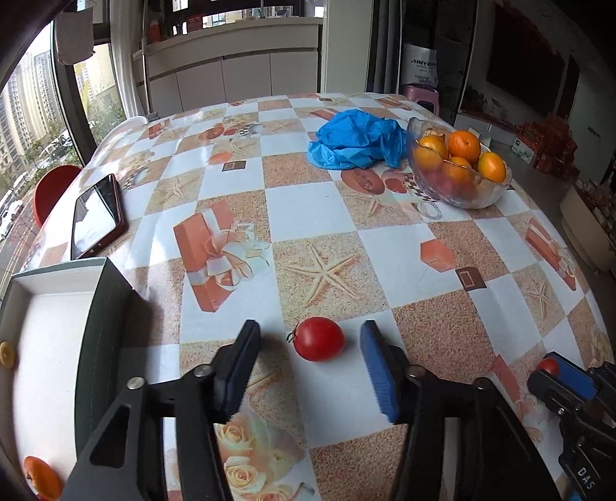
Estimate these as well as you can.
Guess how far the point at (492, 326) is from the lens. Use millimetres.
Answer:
Roughly 126 millimetres
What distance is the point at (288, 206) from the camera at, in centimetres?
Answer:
Roughly 19.1 centimetres
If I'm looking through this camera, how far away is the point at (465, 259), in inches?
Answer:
Roughly 6.3 inches
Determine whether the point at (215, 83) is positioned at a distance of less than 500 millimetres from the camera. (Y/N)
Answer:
N
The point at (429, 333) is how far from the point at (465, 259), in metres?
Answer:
Roughly 0.077 metres
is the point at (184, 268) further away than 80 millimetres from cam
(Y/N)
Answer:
Y
